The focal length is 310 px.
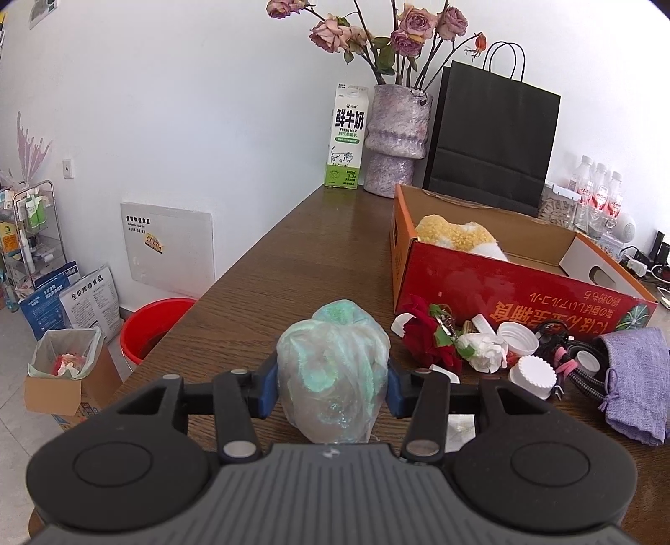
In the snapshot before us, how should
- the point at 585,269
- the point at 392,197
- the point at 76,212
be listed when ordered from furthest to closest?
the point at 76,212, the point at 392,197, the point at 585,269

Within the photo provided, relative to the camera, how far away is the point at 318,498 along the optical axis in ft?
0.151

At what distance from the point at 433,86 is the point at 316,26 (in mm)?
310

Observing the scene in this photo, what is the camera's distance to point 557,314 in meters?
0.238

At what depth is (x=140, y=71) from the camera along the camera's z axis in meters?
0.687

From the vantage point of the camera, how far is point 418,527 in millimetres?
38

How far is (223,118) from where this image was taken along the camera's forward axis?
0.732 m

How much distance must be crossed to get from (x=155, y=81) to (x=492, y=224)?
980mm

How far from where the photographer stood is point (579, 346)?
22.9cm

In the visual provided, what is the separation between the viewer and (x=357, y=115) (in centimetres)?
59.0

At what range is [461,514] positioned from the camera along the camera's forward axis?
3.9 centimetres

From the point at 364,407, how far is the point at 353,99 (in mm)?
627

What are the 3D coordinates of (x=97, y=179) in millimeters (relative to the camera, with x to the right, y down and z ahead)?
(-902, -388, 905)

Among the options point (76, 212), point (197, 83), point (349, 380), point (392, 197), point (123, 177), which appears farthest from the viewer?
point (76, 212)

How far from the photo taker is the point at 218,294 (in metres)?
0.268

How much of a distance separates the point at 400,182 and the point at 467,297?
0.441 meters

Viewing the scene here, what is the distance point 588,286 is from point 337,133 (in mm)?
551

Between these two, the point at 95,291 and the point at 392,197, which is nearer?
the point at 392,197

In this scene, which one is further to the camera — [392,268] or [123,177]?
[123,177]

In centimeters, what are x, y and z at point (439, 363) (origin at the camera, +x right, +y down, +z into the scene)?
(7.2, 5.6, 19.7)

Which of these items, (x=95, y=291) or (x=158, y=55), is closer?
(x=158, y=55)

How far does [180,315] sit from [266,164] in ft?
1.951

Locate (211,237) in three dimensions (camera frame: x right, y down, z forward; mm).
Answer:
(-374, -133, 911)
